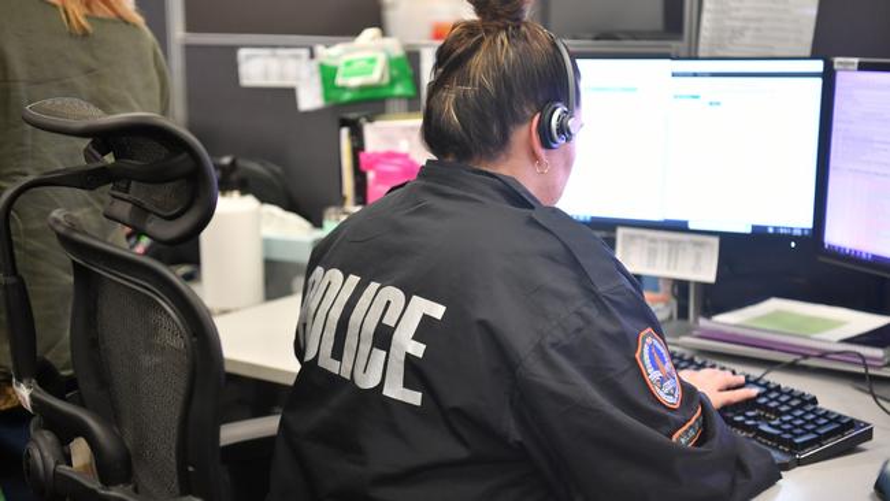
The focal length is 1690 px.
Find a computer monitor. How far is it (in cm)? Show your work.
Location: (697, 145)
Endpoints: (577, 148), (818, 143)
Apparent span = sqrt((818 - 577)^2 + (148 - 143)^2) = 241 px
Physical span ≈ 48.0 cm
Distance = focal length * physical span / apparent span = 1690 * 48.0 / 241 = 336.6 cm
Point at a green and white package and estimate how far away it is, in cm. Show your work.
Location: (364, 70)
Endpoints: (319, 70), (410, 69)
Apparent span = sqrt((410 - 319)^2 + (70 - 69)^2) = 91 px
Physical span ≈ 21.5 cm
Distance = focal length * physical span / apparent span = 1690 * 21.5 / 91 = 399.3 cm
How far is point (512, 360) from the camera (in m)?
2.478
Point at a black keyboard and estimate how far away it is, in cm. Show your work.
Location: (786, 419)
Endpoints: (674, 366), (850, 448)
Apparent span = sqrt((850 - 674)^2 + (448 - 366)^2) = 194 px
Physical span ≈ 32.9 cm
Distance = focal length * physical span / apparent span = 1690 * 32.9 / 194 = 286.6 cm
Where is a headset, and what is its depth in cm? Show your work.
Location: (557, 111)
Endpoints: (555, 148), (564, 44)
Apparent span = sqrt((564 - 555)^2 + (148 - 44)^2) = 104 px
Physical span ≈ 16.5 cm
Distance = focal length * physical span / apparent span = 1690 * 16.5 / 104 = 268.1 cm
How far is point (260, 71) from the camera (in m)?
4.236
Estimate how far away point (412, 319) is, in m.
2.548
